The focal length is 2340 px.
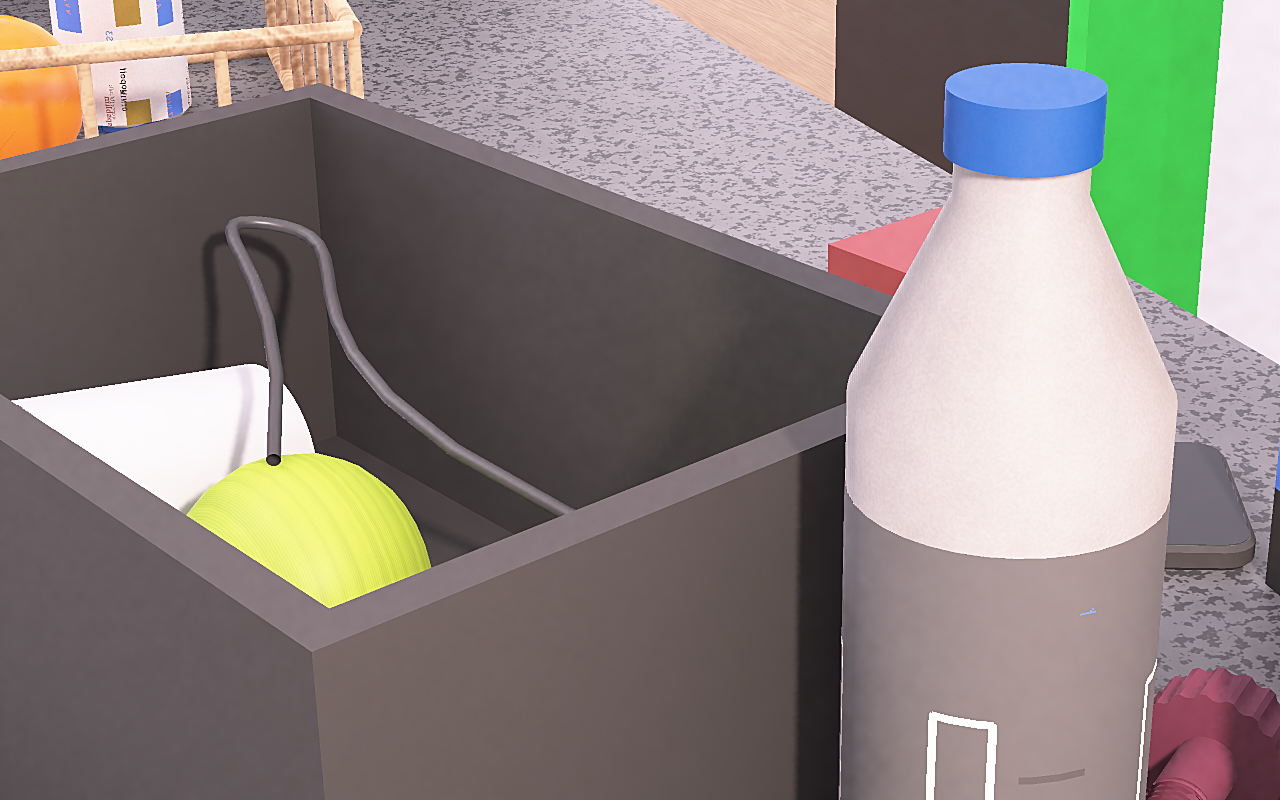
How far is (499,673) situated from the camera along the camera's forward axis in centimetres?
45.3

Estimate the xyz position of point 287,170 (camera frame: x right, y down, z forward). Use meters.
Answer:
(-0.111, -0.072, 0.735)

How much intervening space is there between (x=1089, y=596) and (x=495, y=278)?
0.277 meters

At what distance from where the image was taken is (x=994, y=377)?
0.434 m

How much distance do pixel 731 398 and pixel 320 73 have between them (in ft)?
1.464

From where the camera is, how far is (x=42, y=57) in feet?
2.844

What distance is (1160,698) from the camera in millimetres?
565

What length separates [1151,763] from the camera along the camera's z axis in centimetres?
57.0

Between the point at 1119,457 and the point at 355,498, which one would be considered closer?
the point at 1119,457

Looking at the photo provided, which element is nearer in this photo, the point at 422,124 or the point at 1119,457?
the point at 1119,457

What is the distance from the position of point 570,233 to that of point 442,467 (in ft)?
0.388

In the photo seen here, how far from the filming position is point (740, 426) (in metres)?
0.613

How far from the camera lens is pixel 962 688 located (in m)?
0.456

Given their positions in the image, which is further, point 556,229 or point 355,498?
point 556,229

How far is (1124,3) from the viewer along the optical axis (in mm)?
2743

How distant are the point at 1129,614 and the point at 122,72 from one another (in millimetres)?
733

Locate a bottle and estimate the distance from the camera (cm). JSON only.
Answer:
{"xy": [1007, 478], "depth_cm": 43.5}

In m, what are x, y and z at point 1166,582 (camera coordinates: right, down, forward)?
(0.154, 0.053, 0.684)
